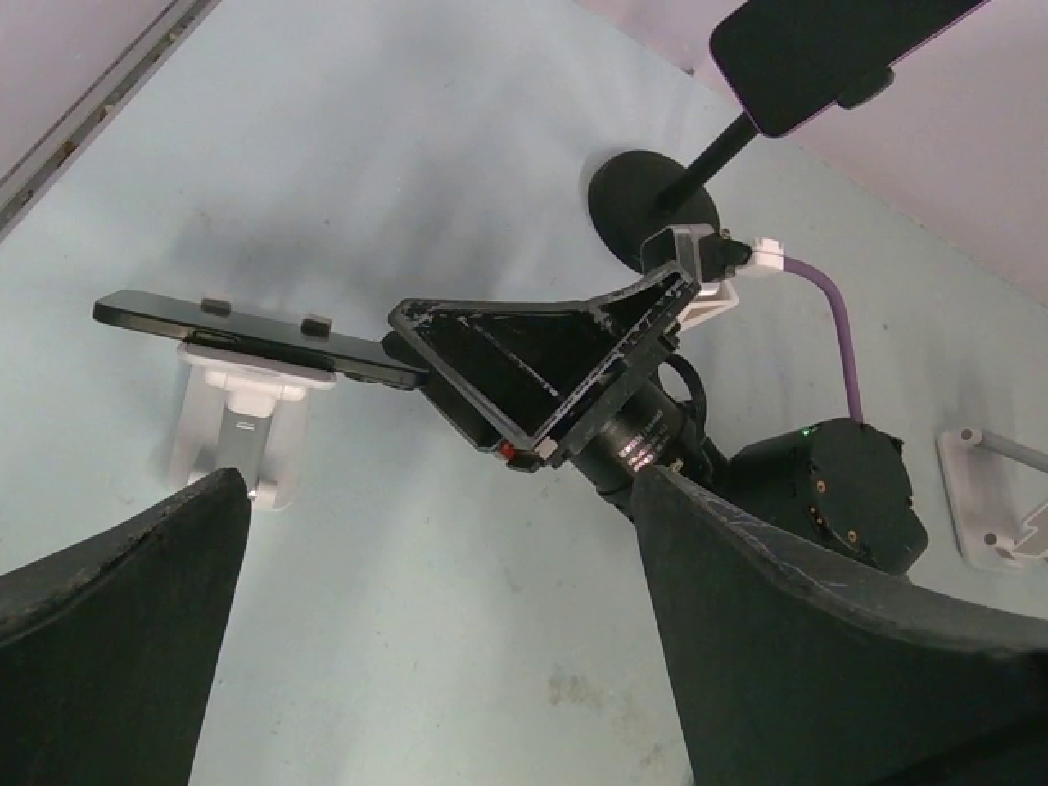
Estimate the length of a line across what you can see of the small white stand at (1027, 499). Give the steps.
Physical size ~ 9.2 cm
Opposite edges: (1011, 570), (1038, 453)
Size in pixels = sqrt((1038 - 1011)**2 + (570 - 453)**2) = 120 px
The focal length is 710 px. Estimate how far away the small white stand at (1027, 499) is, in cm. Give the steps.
Depth = focal length * physical size / size in pixels = 710 * 9.2 / 120 = 54.4 cm
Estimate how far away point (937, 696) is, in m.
0.056
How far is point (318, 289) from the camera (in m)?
0.438
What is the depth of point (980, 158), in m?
0.617
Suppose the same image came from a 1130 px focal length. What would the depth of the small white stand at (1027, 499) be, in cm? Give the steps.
Depth = focal length * physical size / size in pixels = 1130 * 9.2 / 120 = 86.6 cm
